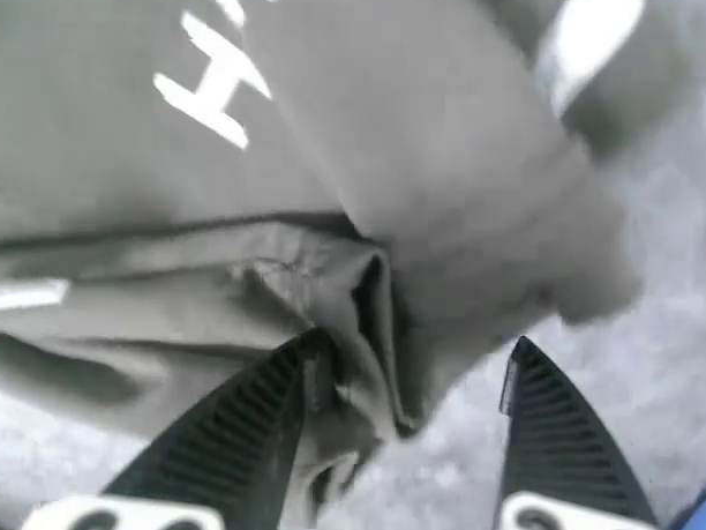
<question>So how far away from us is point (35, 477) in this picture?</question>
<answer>23.1 centimeters</answer>
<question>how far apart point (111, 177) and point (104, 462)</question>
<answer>13.8 centimeters</answer>
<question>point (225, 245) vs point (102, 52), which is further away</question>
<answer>point (225, 245)</answer>
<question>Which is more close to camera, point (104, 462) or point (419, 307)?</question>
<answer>point (419, 307)</answer>
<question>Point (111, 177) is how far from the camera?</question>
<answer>13.5 centimeters</answer>
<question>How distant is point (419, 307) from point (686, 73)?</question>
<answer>8.1 centimeters</answer>
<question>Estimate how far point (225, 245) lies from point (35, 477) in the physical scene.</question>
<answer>16.8 centimeters</answer>
